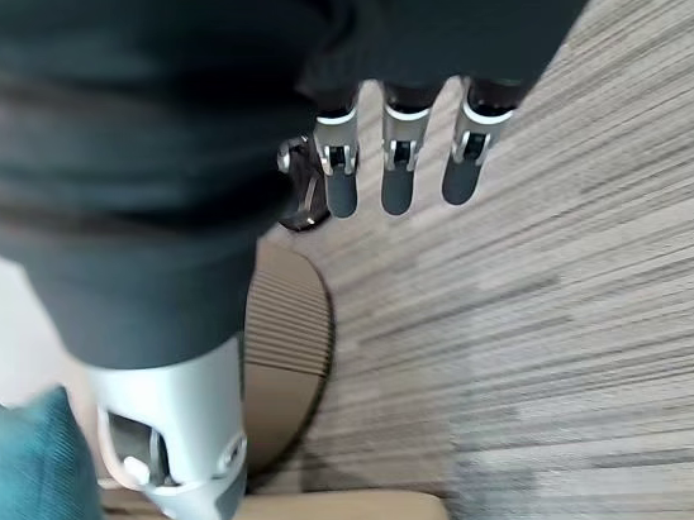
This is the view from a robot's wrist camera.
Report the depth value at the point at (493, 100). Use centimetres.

about 12.3 centimetres

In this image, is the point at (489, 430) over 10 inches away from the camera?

yes

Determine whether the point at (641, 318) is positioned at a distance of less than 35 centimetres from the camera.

no

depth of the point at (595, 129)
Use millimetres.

about 692 millimetres

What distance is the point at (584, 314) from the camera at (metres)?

about 0.612 metres

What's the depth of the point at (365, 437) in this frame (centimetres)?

about 75.9 centimetres

